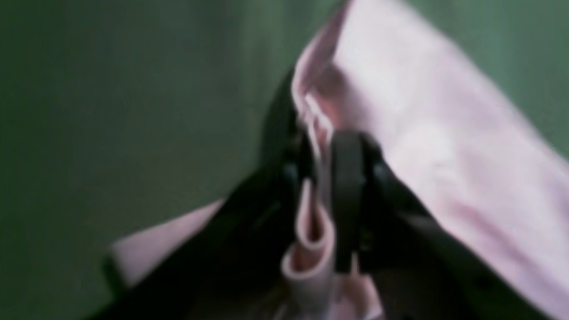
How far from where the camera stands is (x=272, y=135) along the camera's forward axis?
13.8 centimetres

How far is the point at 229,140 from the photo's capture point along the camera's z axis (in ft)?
0.450

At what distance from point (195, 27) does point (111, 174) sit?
0.213 ft

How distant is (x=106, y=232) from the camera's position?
0.131 meters

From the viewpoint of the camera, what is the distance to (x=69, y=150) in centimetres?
13.2

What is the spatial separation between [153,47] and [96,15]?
23 millimetres

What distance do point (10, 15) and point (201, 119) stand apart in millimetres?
75

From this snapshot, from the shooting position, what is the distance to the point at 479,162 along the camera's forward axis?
136 millimetres

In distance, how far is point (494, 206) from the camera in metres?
0.134

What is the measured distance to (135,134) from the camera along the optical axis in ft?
0.441

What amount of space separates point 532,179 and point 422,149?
5.5 cm

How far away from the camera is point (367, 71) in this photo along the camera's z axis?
13.1 cm

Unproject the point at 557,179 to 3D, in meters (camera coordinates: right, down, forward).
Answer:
(0.125, 0.009, 0.139)

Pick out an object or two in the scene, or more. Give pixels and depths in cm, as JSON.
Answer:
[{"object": "t-shirt", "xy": [447, 153], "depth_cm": 13.5}]

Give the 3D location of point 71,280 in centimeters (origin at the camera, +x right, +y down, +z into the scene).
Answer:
(-7.6, 4.4, 12.9)
